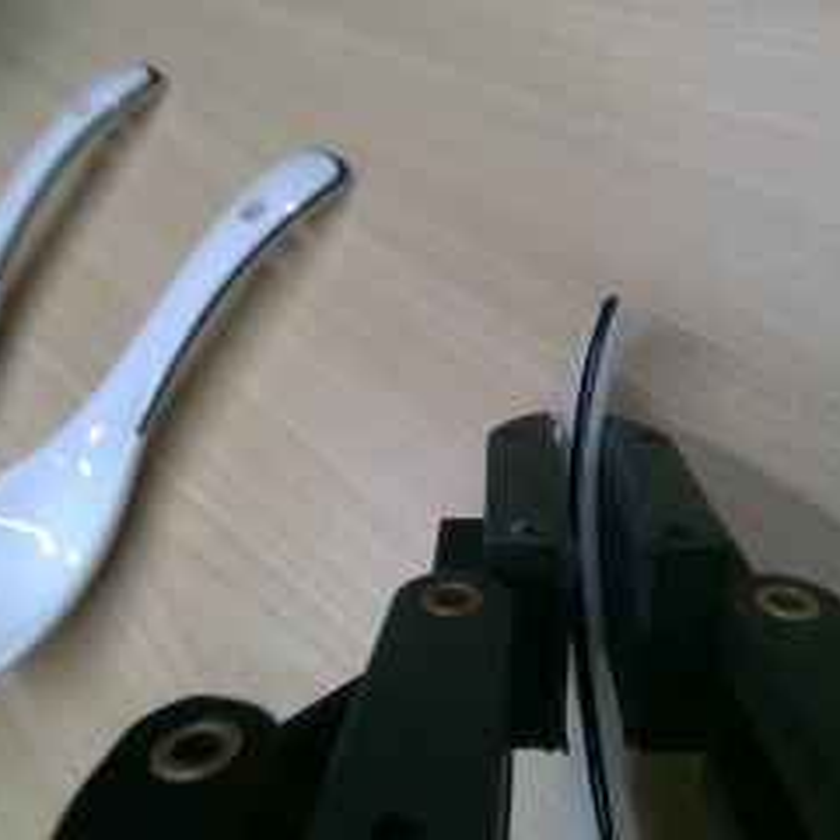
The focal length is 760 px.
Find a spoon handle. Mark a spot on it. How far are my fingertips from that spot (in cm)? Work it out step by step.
Where the fingertips would meet: pixel (556, 464), depth ~ 11.2 cm
Spoon handle: pixel (302, 180), depth ~ 15.6 cm
Ahead = object depth - fingertip depth = 15.6 - 11.2 = 4.4 cm
Right of the fingertips ~ -4.8 cm
Down from the fingertips ~ -5.6 cm
Total distance = sqrt(ahead**2 + right**2 + down**2) = sqrt(4.4**2 + (-4.8)**2 + (-5.6)**2) = 8.6 cm
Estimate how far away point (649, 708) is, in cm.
7.6
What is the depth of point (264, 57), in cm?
18.4
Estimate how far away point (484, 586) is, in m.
0.072
